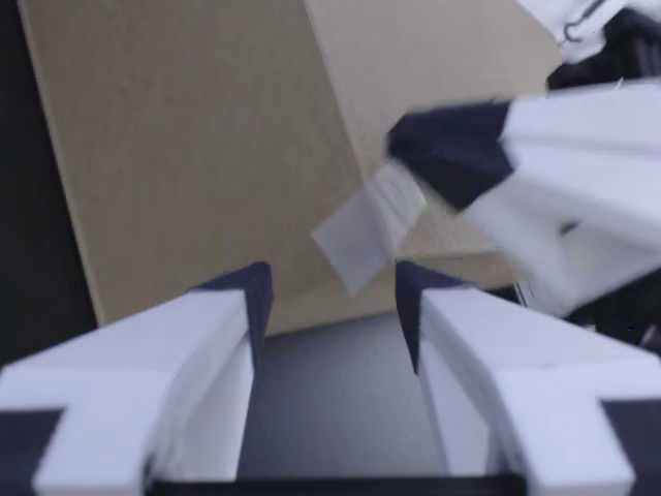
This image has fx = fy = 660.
distance camera to point 219,230 ... 20.3 centimeters
depth to the box located at 187,155 ... 20.9 centimeters
camera range to point 112,281 ... 22.9 centimeters
depth reading for point 123,258 ... 22.6 centimeters
point 421,48 or point 358,94 farther away ... point 421,48
point 33,130 z distance from camera ... 24.1 centimeters
point 421,48 to point 123,258 straight line ... 13.7 centimeters
d(the box located at 187,155, point 219,230) ... 2.7 centimeters
